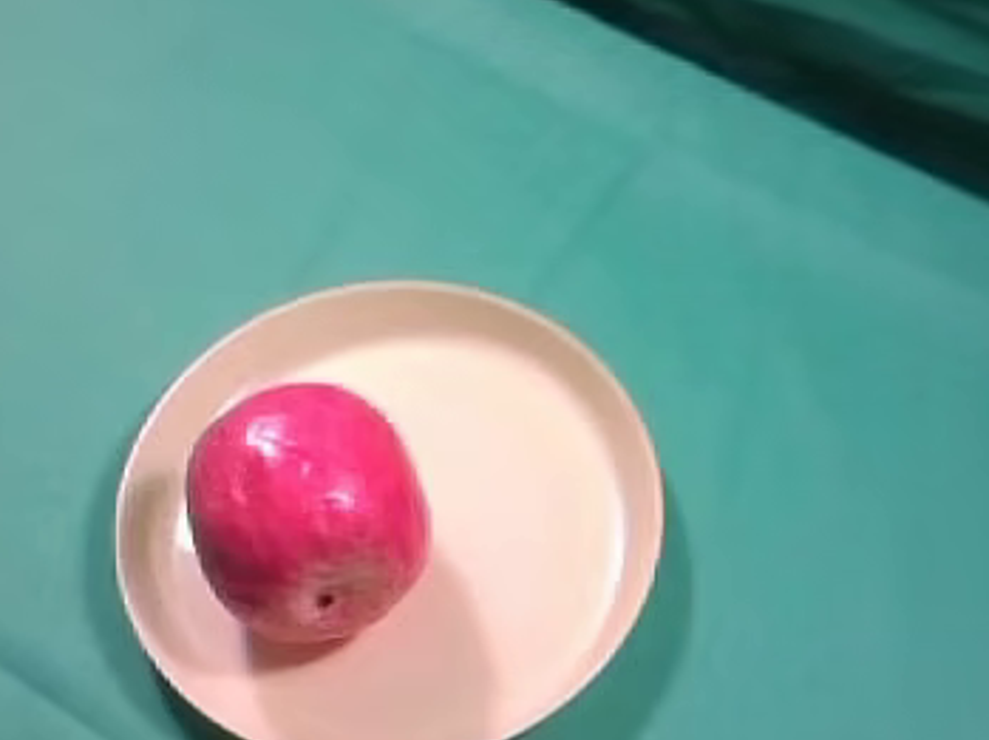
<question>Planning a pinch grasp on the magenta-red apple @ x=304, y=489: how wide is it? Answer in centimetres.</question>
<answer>7.1</answer>
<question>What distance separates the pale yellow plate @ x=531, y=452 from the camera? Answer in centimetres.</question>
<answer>49.6</answer>
